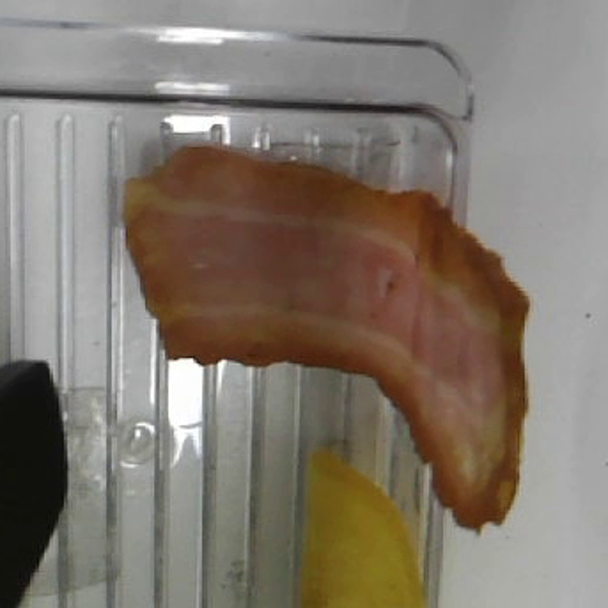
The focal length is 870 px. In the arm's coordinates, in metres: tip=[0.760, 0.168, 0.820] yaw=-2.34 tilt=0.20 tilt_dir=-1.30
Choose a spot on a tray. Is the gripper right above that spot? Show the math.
Tray: pixel (2, 130)
Where the gripper would land: (373, 273)
Error right in the picture ≈ -0.081 m
Error up in the picture ≈ 0.027 m
Picture right, in the arm's axes = (cos(yaw), sin(yaw)) = (cos(-2.34), sin(-2.34)) = (-0.696, -0.718)
Picture up, in the arm's axes = (-sin(yaw), cos(yaw)) = (0.718, -0.696)
Move = error right × picture right + error up × picture up = -0.081 × (-0.696, -0.718) + 0.027 × (0.718, -0.696) = (0.076, 0.039) m
New position = tip + move = (0.760, 0.168) + (0.076, 0.039) = (0.836, 0.207) m
Distance to move = √(0.076² + 0.039²) = 0.085 m
Lined up (within 0.02 m)? 0.085 ≥ 0.02, so no
